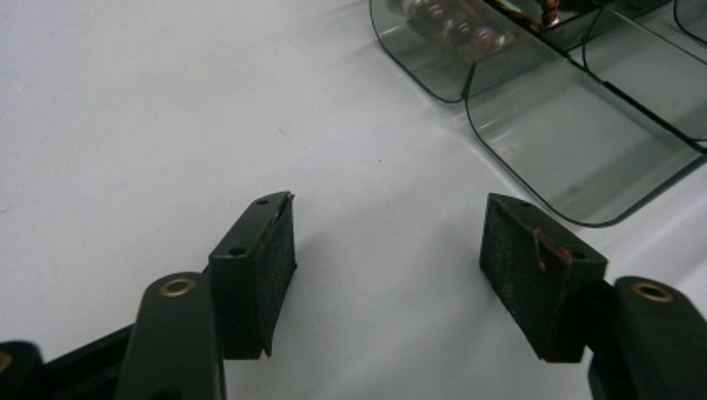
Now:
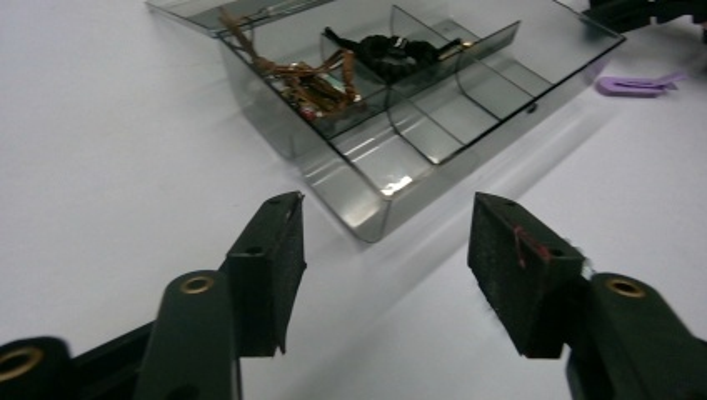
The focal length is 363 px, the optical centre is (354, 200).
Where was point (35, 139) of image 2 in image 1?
[134, 66]
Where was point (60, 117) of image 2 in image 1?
[161, 43]
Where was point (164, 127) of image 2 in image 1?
[281, 58]
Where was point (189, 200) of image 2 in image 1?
[318, 150]
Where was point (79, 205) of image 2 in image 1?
[183, 147]
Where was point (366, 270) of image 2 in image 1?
hidden
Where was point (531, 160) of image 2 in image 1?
out of view
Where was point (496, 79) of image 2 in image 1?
out of view
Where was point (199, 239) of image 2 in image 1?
[334, 201]
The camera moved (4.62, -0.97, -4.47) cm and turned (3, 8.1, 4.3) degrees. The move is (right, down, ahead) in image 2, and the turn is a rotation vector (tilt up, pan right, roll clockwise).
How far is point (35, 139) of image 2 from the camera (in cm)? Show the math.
In image 1: (134, 66)
Lens distortion: small
With the camera's turn undone = (134, 66) rotated by (-3, -8.1, -4.3) degrees = (52, 95)
Parallax in y = 95 - 139 = -44 px
Pixels from centre = 95 - 200 = -105 px
Depth = (focal length × move down - pixels from centre × move ahead) / parallax = (363 × (-0.97) - (-105) × (-4.47)) / (-44) = (-352.11 - 469.35) / (-44) = -821.46 / (-44) = 18.7 cm
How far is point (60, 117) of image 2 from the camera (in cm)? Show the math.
In image 1: (161, 43)
Lens distortion: small
With the camera's turn undone = (161, 43) rotated by (-3, -8.1, -4.3) degrees = (83, 69)
Parallax in y = 69 - 117 = -48 px
Pixels from centre = 69 - 200 = -131 px
Depth = (focal length × move down - pixels from centre × move ahead) / parallax = (363 × (-0.97) - (-131) × (-4.47)) / (-48) = (-352.11 - 585.57) / (-48) = -937.68 / (-48) = 19.5 cm
